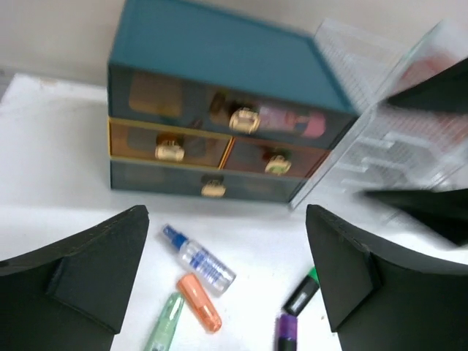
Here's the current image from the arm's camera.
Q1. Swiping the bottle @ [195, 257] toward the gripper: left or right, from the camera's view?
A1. Right.

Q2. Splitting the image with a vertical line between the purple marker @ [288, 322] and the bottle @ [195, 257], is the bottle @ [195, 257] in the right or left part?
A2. Left.

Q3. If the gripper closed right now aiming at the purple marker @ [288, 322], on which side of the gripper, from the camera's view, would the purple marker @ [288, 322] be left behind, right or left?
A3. Right.

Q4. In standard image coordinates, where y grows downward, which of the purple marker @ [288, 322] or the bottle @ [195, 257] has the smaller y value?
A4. The bottle.

